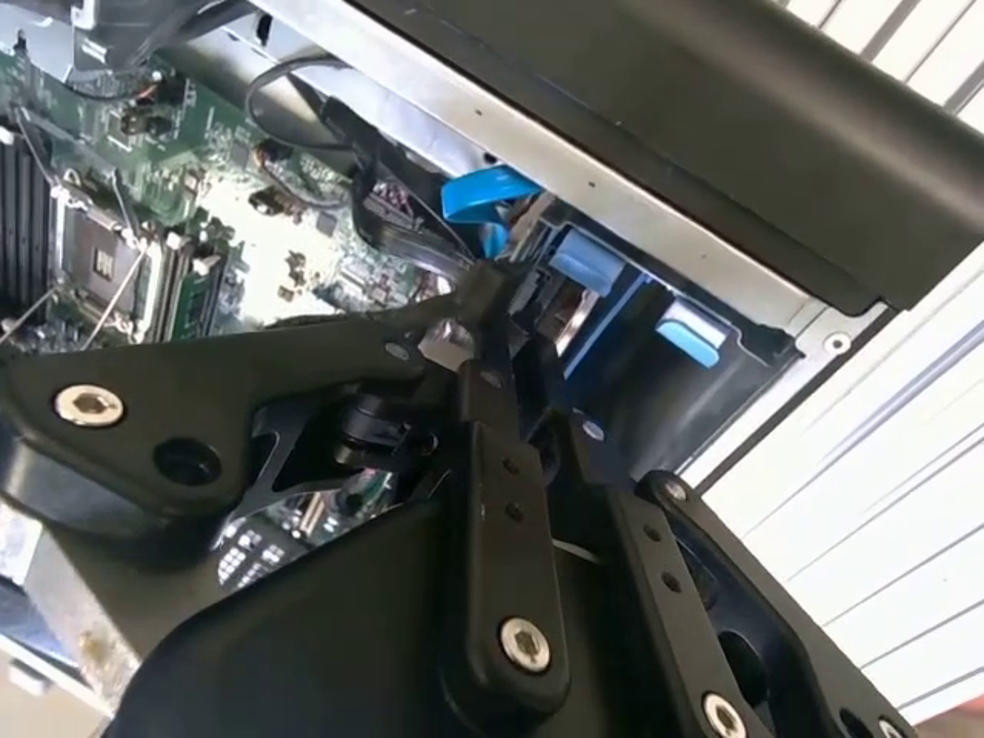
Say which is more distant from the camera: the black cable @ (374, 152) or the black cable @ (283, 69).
black cable @ (374, 152)
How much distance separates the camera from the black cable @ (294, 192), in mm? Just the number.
326
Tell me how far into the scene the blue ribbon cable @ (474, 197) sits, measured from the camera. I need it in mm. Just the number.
145
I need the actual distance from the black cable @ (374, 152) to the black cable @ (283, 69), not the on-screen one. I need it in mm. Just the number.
87
